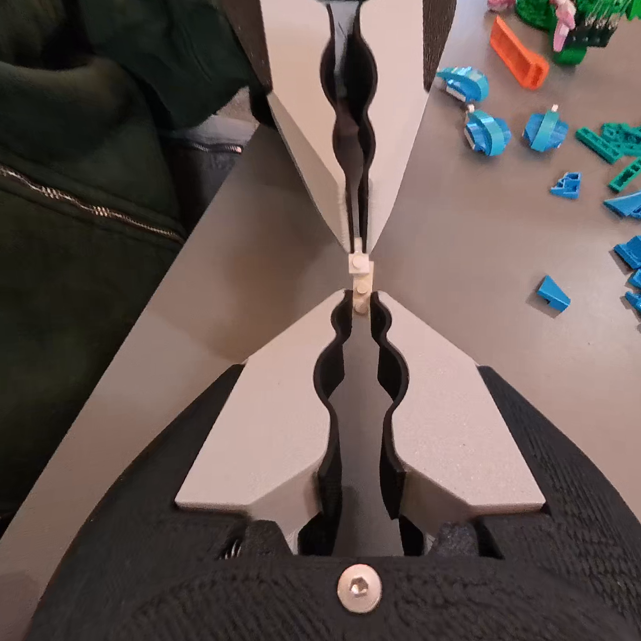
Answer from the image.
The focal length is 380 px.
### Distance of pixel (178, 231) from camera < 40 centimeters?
Yes

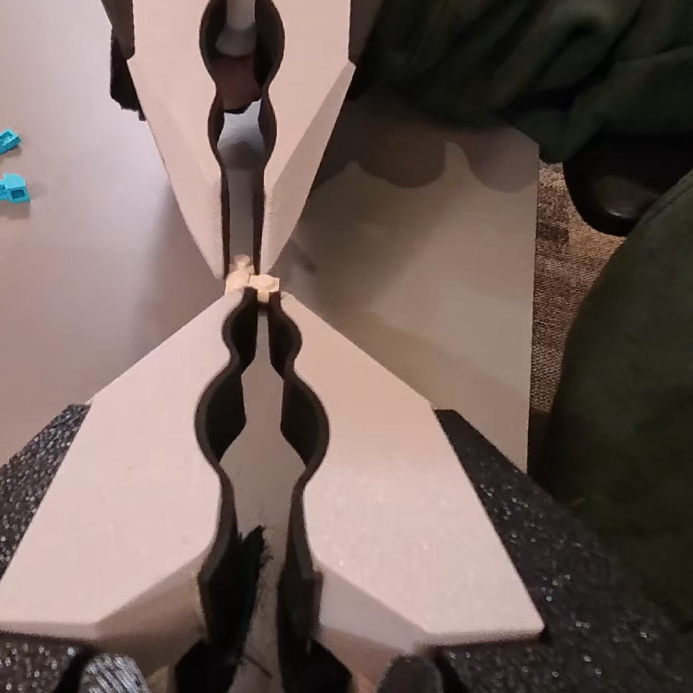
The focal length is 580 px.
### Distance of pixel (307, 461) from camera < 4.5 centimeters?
No

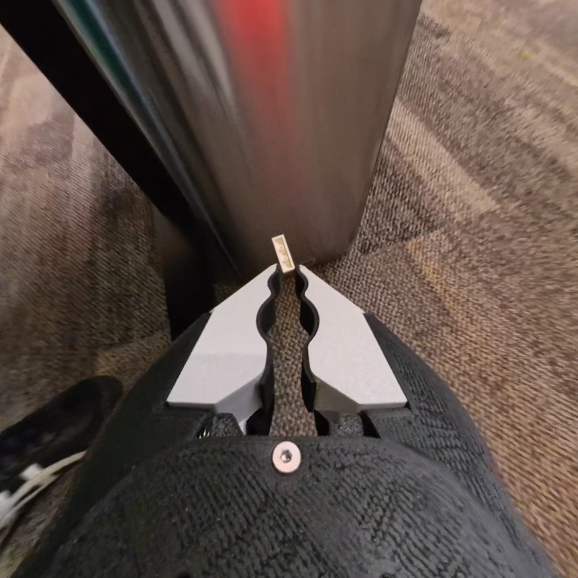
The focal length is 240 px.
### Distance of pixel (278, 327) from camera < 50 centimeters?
Yes

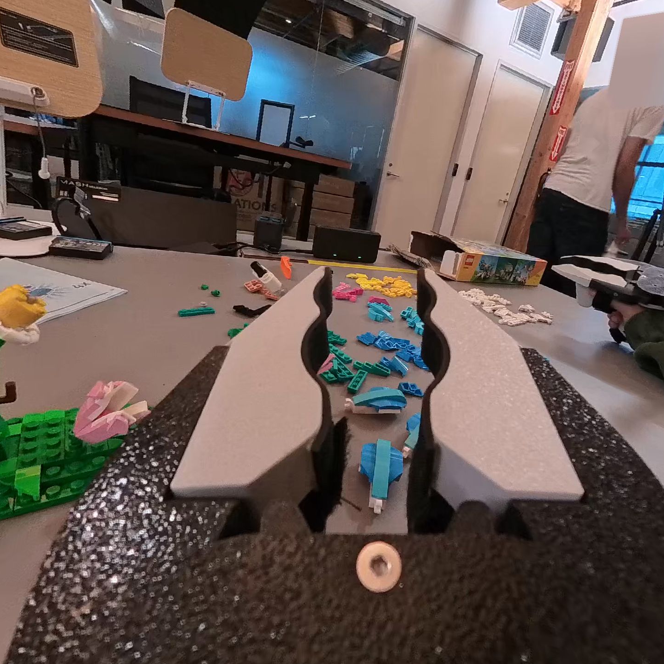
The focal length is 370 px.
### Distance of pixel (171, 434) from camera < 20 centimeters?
Yes

